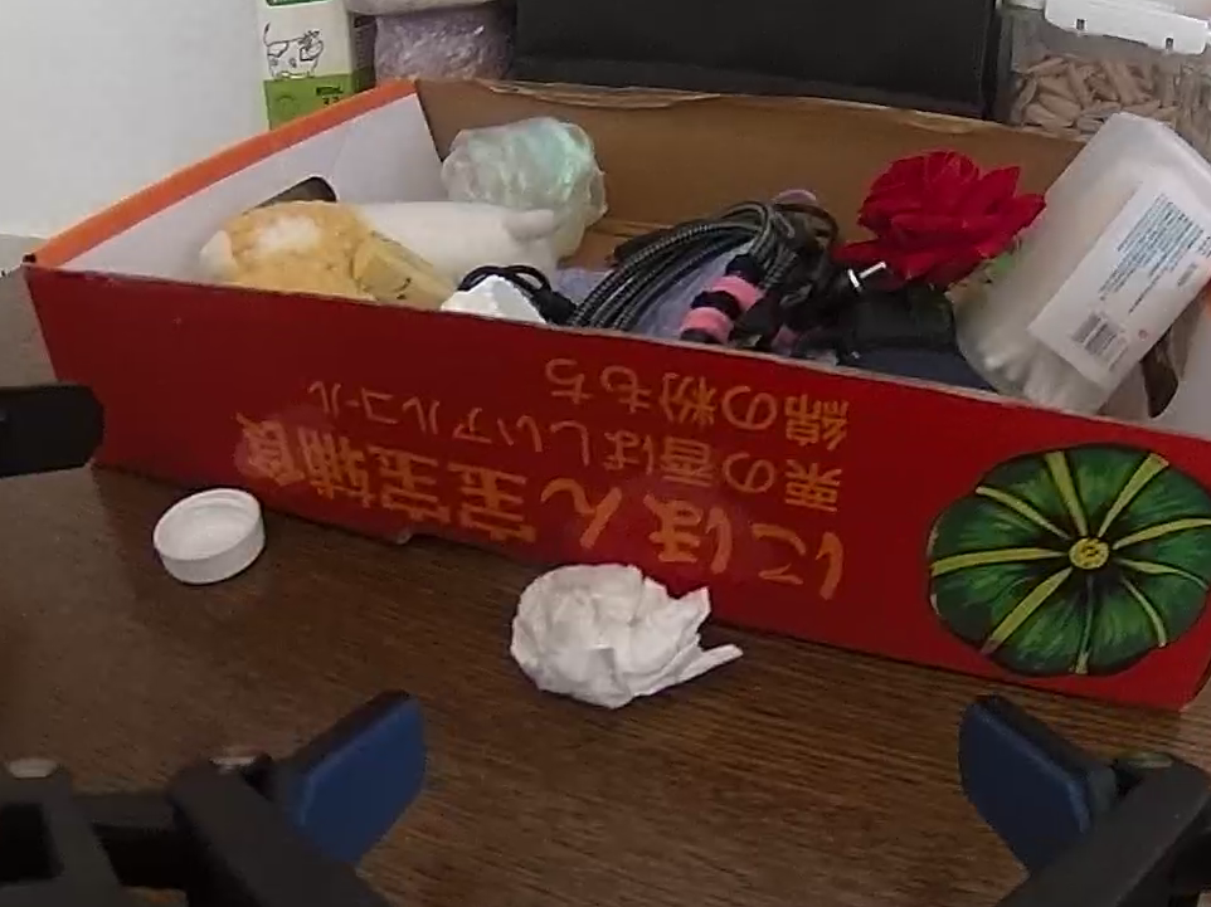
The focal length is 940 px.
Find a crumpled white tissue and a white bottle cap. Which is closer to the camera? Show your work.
Crumpled white tissue: at (614, 630), depth: about 18.4 cm
White bottle cap: at (208, 536), depth: about 21.6 cm
Compare the depths: 18.4 < 21.6
Closer: crumpled white tissue
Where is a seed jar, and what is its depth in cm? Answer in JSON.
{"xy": [1112, 74], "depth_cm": 37.6}
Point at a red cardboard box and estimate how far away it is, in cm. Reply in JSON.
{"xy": [696, 458], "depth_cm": 18.2}
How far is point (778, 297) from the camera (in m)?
0.222
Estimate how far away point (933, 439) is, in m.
0.163
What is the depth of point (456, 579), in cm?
22.0
